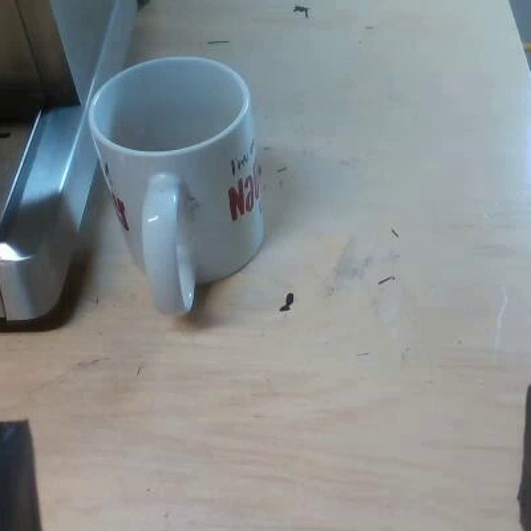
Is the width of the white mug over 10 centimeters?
No

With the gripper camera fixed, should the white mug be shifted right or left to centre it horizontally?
Right

